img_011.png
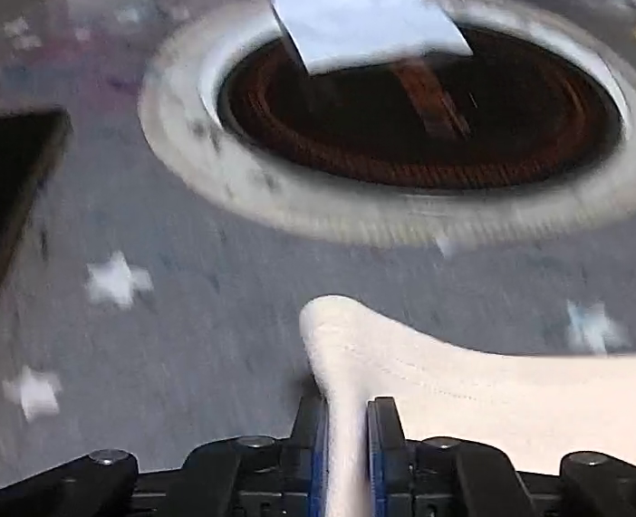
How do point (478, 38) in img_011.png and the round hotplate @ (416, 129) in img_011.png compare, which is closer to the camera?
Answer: Looking at point (478, 38) in img_011.png and the round hotplate @ (416, 129) in img_011.png, the camera sits closer to the round hotplate @ (416, 129) in img_011.png.
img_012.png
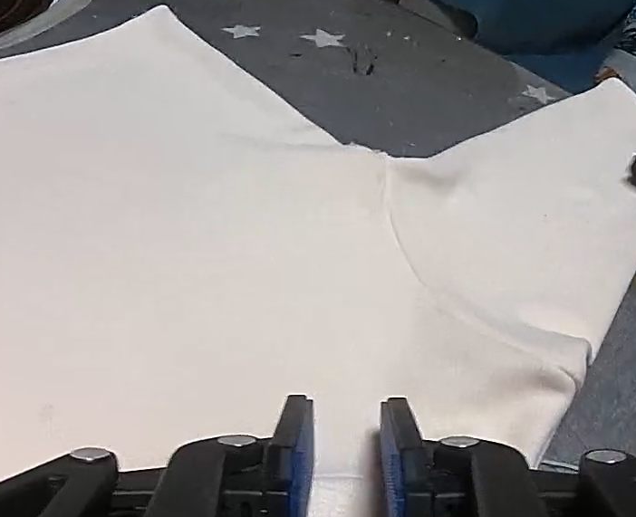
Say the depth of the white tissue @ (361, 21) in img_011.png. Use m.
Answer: The camera depth at the white tissue @ (361, 21) in img_011.png is 0.446 m.
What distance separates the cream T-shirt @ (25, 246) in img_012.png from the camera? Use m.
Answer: In camera coordinates, the cream T-shirt @ (25, 246) in img_012.png has a depth of 0.216 m.
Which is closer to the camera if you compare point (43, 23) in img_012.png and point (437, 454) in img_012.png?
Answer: From the camera's viewpoint, the closer of point (43, 23) in img_012.png and point (437, 454) in img_012.png is point (437, 454) in img_012.png.
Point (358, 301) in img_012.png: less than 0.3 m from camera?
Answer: yes
